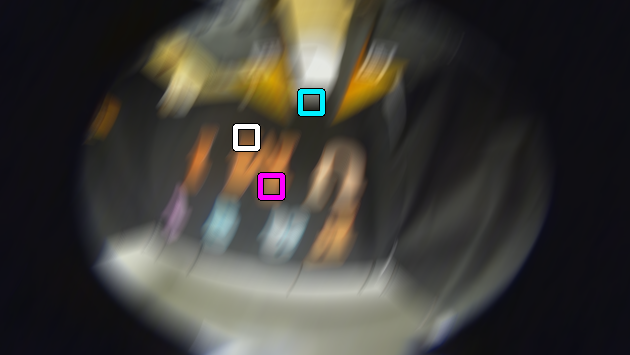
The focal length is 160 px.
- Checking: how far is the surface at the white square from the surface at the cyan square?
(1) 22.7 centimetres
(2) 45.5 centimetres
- (2) 45.5 centimetres
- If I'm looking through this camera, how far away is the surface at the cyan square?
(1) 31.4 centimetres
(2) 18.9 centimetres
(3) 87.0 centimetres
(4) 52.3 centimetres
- (3) 87.0 centimetres
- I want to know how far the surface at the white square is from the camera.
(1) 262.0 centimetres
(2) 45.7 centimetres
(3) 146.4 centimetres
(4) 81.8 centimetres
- (4) 81.8 centimetres
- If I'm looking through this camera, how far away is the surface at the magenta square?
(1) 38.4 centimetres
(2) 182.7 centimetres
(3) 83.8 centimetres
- (3) 83.8 centimetres
